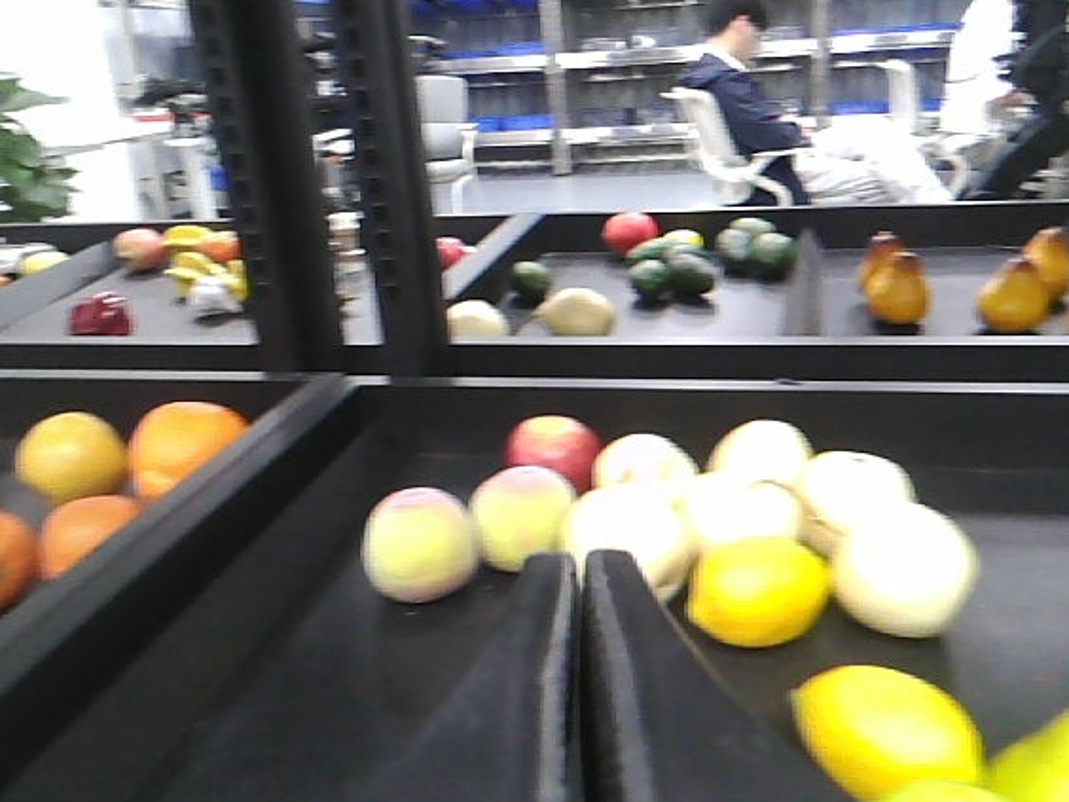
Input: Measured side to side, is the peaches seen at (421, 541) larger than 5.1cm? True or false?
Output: true
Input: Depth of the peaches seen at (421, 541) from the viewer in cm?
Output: 62.6cm
